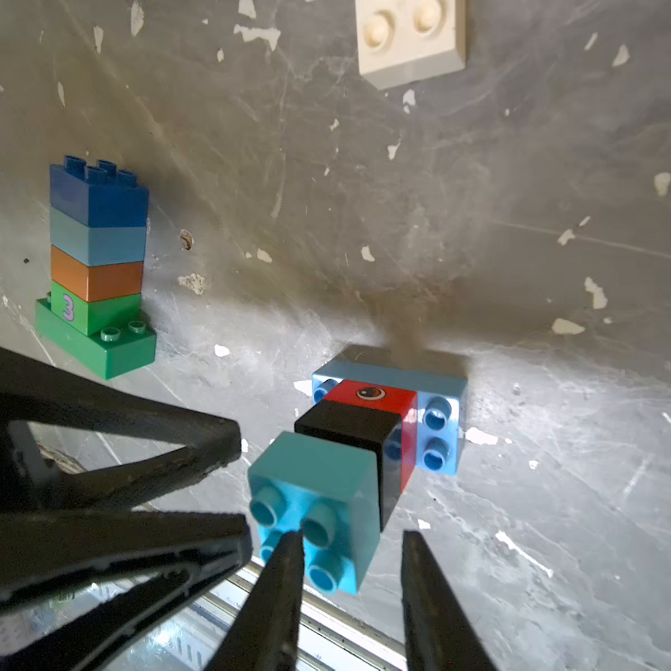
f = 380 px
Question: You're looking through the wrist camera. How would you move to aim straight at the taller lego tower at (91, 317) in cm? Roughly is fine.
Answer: left by 14 and up by 1

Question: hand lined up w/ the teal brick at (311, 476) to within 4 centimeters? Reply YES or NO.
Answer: YES

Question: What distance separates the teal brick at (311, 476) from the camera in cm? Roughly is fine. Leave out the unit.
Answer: 10

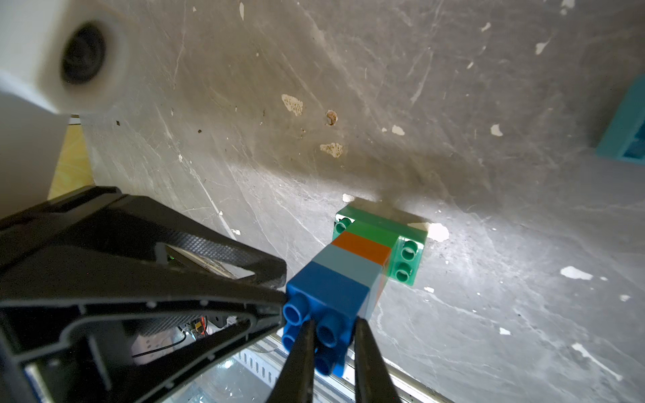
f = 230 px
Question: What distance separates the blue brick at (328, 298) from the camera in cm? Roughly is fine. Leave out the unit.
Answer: 9

